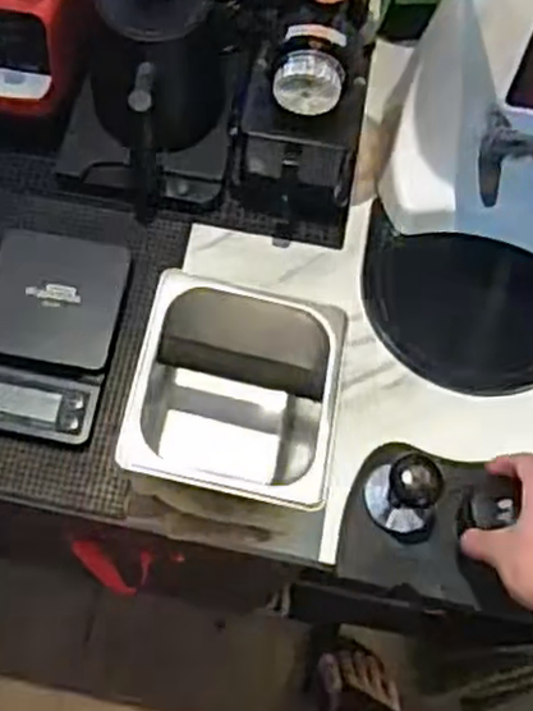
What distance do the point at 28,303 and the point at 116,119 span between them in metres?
0.205

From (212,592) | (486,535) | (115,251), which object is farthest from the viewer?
(212,592)

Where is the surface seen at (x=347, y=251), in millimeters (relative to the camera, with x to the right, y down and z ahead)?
(77, -102, 845)

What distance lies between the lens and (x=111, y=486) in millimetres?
741

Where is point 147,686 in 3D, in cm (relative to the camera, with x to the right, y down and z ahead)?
(-18.6, 50.4, 135.8)

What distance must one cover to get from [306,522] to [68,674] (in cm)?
78.3

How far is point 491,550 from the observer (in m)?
0.692

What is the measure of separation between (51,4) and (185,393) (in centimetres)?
36.3

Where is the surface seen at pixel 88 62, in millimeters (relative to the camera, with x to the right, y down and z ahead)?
(-170, -282, 797)

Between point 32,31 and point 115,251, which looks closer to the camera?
point 32,31

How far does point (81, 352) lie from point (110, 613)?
729 mm

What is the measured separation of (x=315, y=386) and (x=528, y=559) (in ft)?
0.640

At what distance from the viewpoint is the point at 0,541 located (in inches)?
54.97

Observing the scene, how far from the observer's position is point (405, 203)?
2.770ft

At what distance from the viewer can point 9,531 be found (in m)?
1.391

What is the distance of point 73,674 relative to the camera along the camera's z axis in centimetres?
135.8

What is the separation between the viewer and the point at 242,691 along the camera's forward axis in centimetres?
137.7

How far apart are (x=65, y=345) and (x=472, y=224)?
0.395 m

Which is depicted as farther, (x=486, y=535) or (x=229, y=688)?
(x=229, y=688)

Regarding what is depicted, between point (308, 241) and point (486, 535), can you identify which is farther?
point (308, 241)

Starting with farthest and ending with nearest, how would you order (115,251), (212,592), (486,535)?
(212,592) → (115,251) → (486,535)

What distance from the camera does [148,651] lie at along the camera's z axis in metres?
1.360

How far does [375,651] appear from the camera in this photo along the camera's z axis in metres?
1.450
